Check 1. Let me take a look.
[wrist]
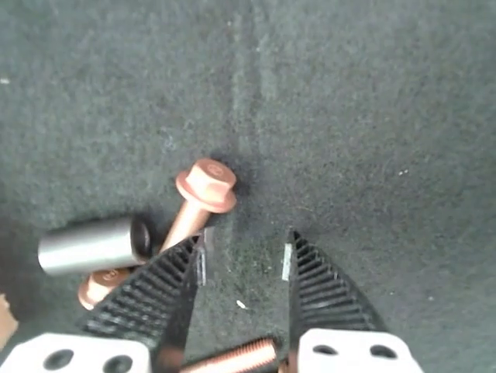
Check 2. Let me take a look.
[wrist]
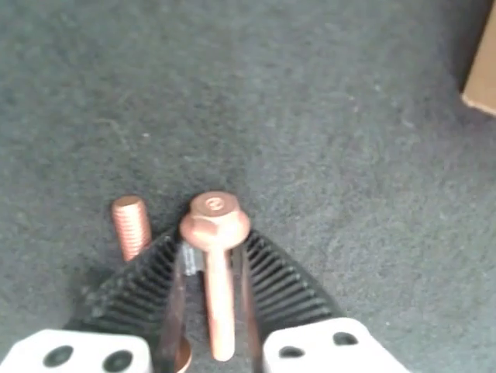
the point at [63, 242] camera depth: 0.13 meters
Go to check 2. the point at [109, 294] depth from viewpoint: 0.09 meters
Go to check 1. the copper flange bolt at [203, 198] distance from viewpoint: 0.12 meters
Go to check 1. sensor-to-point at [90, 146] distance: 0.12 meters
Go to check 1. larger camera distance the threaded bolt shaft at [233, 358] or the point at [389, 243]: the threaded bolt shaft at [233, 358]
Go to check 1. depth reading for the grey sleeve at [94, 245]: 0.13 meters
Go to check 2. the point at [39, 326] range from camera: 0.15 meters
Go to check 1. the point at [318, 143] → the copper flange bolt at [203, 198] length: 0.04 meters
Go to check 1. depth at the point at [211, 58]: 0.11 meters
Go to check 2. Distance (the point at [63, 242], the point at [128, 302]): 0.06 meters
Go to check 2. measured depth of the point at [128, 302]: 0.09 meters
